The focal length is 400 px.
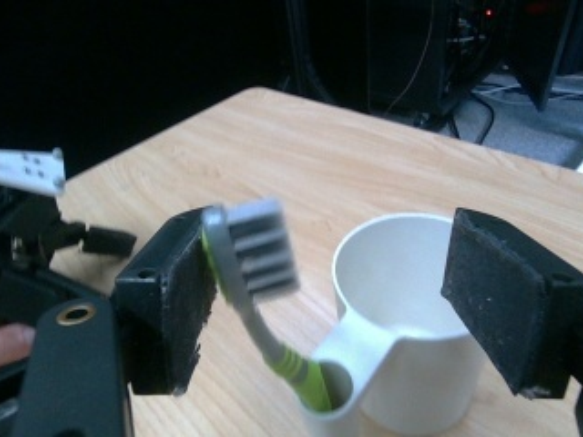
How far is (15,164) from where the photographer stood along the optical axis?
0.230 m

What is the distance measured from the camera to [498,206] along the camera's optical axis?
1.123ft

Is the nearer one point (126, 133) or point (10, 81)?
point (10, 81)

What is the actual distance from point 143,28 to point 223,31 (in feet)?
0.926

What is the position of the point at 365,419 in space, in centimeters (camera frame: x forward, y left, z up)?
(22.0, -4.1, -11.2)

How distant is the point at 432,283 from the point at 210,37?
121.9cm

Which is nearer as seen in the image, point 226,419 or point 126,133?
point 226,419

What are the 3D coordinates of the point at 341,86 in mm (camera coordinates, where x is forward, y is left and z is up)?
(1545, -196, 516)

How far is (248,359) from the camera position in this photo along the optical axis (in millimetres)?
263

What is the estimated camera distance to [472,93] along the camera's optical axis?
1.788 meters

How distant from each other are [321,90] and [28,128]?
3.269 feet

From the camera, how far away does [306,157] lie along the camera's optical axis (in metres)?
0.449

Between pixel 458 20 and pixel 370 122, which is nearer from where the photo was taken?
pixel 370 122

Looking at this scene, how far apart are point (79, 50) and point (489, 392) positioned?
108.5 centimetres

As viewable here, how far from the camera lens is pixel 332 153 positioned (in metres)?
0.448

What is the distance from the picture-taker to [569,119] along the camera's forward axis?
4.968 ft

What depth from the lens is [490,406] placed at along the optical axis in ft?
0.713

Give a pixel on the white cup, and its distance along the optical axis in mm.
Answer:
(412, 363), 156 mm
